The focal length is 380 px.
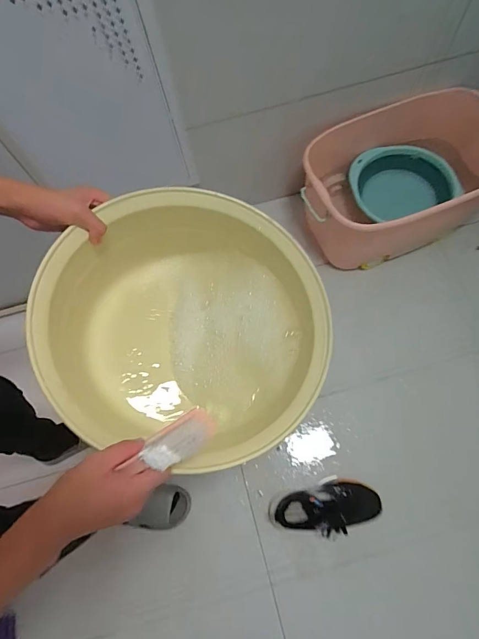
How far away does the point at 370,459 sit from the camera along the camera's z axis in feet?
3.31

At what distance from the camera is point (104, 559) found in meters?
0.96

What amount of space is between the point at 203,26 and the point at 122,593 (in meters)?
1.34

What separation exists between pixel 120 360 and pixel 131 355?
0.02 meters

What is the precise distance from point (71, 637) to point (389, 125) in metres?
1.59

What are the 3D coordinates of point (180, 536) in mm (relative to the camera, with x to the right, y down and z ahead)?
(-152, 560, 976)

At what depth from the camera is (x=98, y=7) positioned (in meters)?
0.65

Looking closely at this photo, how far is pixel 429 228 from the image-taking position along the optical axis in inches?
40.70

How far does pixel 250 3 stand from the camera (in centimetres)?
74.1

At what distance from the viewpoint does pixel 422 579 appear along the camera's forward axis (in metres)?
0.87

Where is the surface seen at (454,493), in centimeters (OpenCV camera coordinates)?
(53.5, 43.2, 93.9)

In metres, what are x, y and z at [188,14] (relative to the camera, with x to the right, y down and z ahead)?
(-0.110, -0.649, 0.805)

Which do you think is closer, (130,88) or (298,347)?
(298,347)

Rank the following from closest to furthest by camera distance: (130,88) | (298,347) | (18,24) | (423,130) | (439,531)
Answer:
(298,347) < (18,24) < (130,88) < (439,531) < (423,130)

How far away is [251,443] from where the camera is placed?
1.453 ft

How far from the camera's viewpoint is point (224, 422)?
52.9cm

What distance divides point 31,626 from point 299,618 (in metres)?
0.63

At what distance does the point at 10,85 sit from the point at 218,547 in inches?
44.66

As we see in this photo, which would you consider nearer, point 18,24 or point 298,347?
point 298,347

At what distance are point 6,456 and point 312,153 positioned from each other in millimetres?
1259

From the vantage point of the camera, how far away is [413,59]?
0.94 m

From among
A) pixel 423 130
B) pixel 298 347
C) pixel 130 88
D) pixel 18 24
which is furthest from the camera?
pixel 423 130

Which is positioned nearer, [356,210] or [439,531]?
[439,531]
